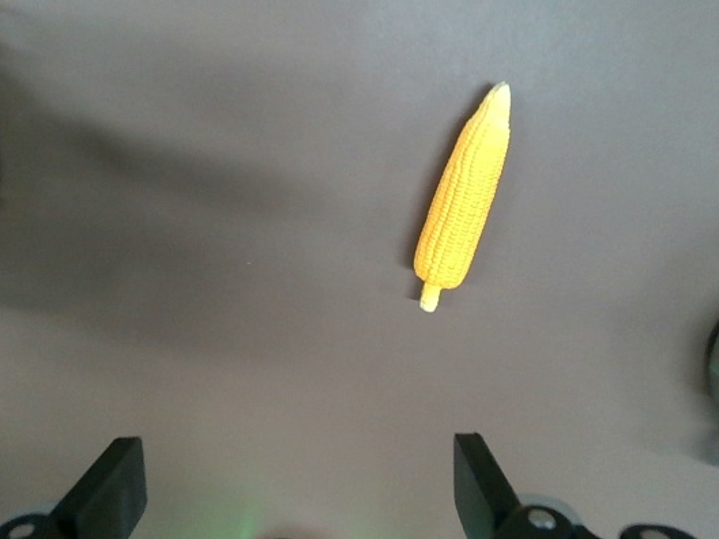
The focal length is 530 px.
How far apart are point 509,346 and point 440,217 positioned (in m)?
0.173

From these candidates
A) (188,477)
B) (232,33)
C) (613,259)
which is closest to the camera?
(232,33)

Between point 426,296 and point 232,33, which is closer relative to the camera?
point 232,33

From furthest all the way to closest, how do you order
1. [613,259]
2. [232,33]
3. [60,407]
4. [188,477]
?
[188,477] → [60,407] → [613,259] → [232,33]

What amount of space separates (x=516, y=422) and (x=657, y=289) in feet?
0.654

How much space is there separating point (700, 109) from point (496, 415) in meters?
0.353

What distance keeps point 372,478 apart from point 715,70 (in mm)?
527

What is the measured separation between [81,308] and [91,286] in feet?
0.098

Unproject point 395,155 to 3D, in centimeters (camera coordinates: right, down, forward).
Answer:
(3.2, -10.2, 47.2)

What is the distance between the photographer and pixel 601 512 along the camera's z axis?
25.09 inches

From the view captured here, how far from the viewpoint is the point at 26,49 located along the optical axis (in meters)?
0.434

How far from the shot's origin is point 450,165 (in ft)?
1.486

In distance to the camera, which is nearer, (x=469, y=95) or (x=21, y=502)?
(x=469, y=95)

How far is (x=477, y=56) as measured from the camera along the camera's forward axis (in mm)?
439

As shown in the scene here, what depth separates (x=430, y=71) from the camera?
44.3 cm

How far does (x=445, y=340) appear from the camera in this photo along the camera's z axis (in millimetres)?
547

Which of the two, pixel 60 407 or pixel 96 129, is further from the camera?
pixel 60 407

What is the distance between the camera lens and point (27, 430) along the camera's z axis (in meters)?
0.596

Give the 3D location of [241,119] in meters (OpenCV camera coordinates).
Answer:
(-0.105, -0.133, 0.458)

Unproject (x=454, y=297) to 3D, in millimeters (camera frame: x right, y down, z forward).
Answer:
(93, 27, 528)

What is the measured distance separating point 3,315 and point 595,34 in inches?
24.66

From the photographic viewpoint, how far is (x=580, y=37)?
43.3cm

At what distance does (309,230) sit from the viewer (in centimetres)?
50.0
